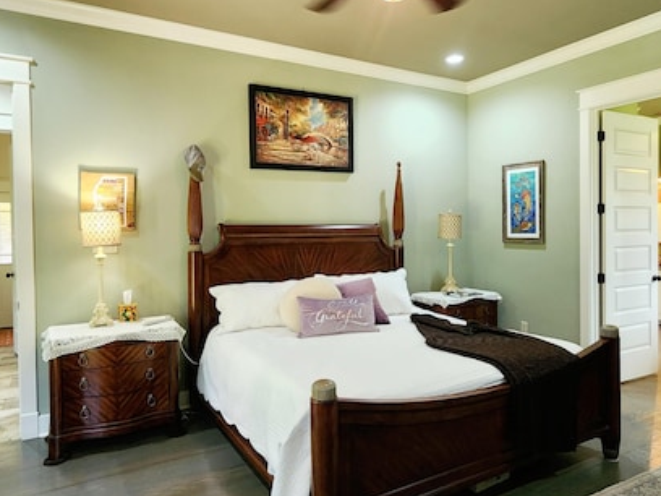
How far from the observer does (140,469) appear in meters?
2.98

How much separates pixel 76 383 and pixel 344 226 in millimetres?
2419

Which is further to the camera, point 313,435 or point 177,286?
point 177,286

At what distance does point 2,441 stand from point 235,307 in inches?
68.3

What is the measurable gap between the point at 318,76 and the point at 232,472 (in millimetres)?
3240

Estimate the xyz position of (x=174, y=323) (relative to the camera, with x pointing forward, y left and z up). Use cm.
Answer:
(349, 108, -52)

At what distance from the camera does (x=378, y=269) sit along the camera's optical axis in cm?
464

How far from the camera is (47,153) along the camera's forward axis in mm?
3452

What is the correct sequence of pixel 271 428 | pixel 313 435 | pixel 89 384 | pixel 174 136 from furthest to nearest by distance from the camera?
pixel 174 136 > pixel 89 384 > pixel 271 428 > pixel 313 435

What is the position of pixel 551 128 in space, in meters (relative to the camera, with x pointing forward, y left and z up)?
(4.44, -2.03, 1.09)

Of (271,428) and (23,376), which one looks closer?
(271,428)

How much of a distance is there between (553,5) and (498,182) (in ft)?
6.21

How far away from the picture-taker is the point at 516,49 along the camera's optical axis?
13.8ft

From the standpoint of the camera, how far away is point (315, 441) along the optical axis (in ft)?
6.56

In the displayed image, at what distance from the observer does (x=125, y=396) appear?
324 cm

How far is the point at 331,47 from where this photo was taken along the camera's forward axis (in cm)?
422

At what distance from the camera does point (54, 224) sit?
3501mm

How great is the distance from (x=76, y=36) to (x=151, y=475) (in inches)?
116

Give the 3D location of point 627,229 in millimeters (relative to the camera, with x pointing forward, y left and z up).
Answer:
(4355, -2673, 169)

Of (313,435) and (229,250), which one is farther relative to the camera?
(229,250)

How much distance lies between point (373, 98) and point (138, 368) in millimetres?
3118

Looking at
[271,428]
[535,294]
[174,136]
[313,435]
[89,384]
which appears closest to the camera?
[313,435]

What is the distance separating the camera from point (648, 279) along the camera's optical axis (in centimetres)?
452
